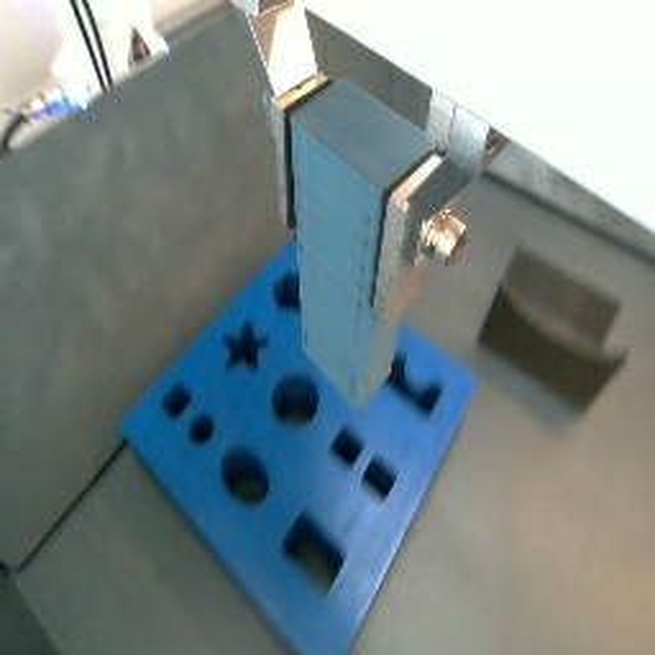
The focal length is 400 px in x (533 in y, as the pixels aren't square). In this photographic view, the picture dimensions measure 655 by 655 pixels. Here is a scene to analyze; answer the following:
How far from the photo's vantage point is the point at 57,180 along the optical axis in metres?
0.35

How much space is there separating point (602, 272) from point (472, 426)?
26.8cm

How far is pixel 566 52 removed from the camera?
6.4 cm

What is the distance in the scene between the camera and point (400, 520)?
30.8cm

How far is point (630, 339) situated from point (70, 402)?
591 mm

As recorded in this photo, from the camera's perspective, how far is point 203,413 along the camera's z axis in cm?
34.7

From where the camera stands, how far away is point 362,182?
116 millimetres

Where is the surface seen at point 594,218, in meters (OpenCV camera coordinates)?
(0.375, -0.114, 0.540)

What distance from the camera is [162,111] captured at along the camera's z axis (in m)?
0.41

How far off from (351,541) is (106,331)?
263mm

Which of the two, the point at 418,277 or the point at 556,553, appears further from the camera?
the point at 556,553

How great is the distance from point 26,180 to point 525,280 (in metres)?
0.51

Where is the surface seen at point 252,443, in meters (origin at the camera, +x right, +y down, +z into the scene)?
(-0.057, 0.071, 0.335)

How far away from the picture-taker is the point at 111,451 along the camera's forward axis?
0.37m

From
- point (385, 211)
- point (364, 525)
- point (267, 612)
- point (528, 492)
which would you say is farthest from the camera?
point (528, 492)

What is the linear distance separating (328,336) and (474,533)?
0.841 feet

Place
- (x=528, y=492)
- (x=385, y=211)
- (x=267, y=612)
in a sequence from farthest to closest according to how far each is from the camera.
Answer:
(x=528, y=492) → (x=267, y=612) → (x=385, y=211)

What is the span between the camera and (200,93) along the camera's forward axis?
43.8 centimetres

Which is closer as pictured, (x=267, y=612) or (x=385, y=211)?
(x=385, y=211)

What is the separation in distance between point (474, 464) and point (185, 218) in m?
0.35

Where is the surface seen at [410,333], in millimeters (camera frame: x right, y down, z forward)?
(88, 3, 391)

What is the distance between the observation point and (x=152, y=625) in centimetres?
31.3

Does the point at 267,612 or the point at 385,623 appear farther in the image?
the point at 385,623
